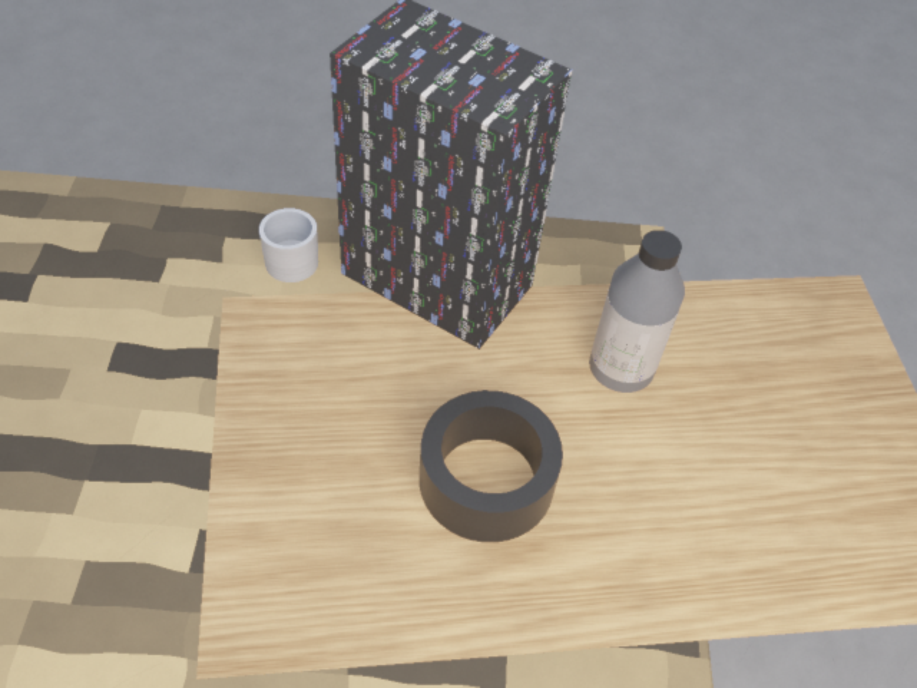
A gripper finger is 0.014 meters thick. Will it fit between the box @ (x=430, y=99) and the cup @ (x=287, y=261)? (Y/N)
Y
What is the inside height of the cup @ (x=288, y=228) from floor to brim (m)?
0.036 meters
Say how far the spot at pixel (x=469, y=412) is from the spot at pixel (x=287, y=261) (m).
0.230 meters
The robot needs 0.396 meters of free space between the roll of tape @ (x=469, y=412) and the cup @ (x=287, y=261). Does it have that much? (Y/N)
N
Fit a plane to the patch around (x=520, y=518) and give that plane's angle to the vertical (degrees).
0 deg
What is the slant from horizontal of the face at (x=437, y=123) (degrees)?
90 deg
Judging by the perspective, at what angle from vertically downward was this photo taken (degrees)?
38 deg
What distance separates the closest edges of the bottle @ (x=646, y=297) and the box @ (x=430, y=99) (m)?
0.081 meters
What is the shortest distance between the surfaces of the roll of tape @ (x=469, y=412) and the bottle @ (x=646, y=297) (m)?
0.087 meters
